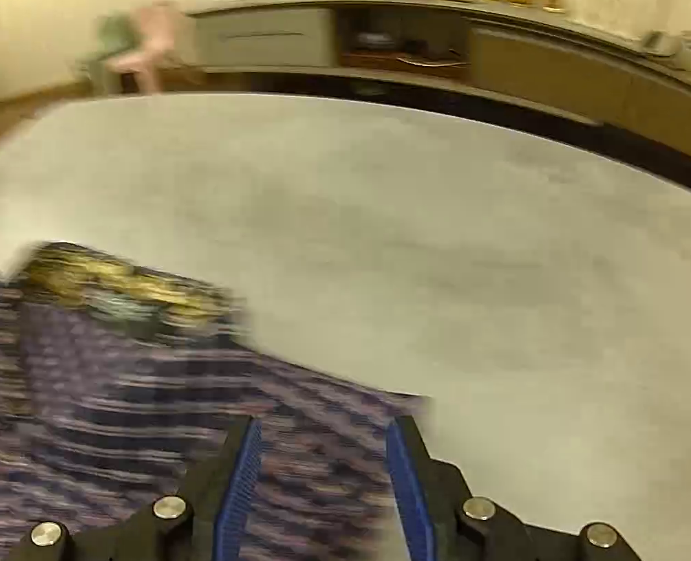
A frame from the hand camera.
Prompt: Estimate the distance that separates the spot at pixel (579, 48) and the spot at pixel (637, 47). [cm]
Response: approximately 18.1 centimetres

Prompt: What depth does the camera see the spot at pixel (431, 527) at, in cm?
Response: approximately 6.8 centimetres

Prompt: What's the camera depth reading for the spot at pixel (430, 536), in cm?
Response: approximately 6.6 centimetres

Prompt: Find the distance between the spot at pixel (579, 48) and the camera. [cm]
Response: approximately 93.0 centimetres

